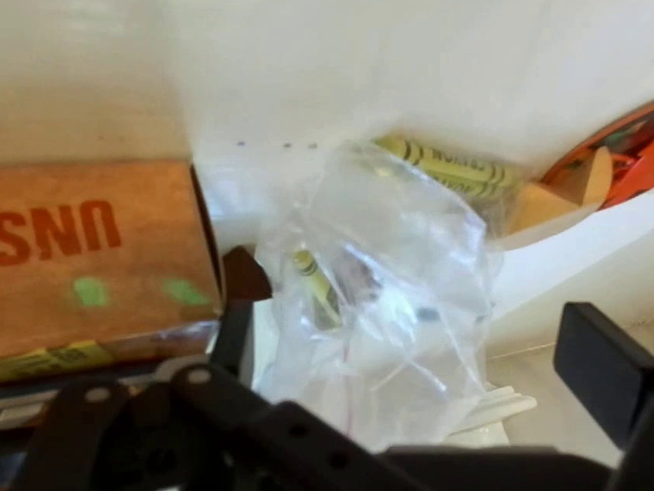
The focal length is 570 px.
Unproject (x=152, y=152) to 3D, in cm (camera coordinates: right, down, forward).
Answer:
(-5.0, -2.7, 16.1)

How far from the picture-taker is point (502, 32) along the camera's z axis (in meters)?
0.165

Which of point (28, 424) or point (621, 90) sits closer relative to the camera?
point (28, 424)

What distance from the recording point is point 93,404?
0.100m

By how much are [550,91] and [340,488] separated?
167mm

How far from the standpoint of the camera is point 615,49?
0.190 metres

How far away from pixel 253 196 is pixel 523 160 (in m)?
0.117

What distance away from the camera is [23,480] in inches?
3.24

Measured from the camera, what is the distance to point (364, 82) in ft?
0.539

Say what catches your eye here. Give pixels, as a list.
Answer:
- yellow crayon (315,276)
- crumpled clear plastic bag (399,257)

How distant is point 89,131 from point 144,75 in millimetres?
23

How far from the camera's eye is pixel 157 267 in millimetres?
145

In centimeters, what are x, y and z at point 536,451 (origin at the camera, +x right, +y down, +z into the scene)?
(3.6, 3.5, 9.8)

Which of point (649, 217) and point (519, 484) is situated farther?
point (649, 217)

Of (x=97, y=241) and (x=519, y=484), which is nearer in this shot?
(x=519, y=484)

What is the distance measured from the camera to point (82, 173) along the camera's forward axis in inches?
5.94

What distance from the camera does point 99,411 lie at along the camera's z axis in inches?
3.88

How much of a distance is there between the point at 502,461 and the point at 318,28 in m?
0.105
